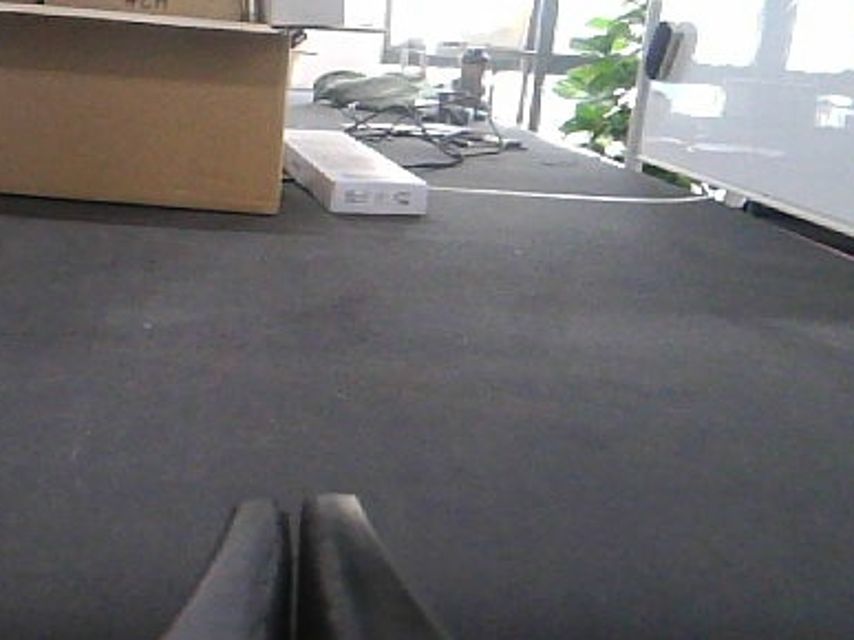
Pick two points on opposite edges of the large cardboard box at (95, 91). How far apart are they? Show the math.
Actual size ≈ 23.5 cm
Edges: (87, 197), (102, 12)
Size in pixels = √((102 − 87)² + (197 − 12)²) = 186 px
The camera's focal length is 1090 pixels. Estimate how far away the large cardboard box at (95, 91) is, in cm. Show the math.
Distance from the camera = focal length × actual size ÷ size in pixels = 1090 × 23.5 ÷ 186 = 137.7 cm
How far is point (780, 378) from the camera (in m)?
0.89
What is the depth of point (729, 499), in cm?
65.4
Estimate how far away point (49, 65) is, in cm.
136.1
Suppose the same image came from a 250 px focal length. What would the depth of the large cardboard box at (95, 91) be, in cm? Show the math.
Distance from the camera = focal length × actual size ÷ size in pixels = 250 × 23.5 ÷ 186 = 31.6 cm
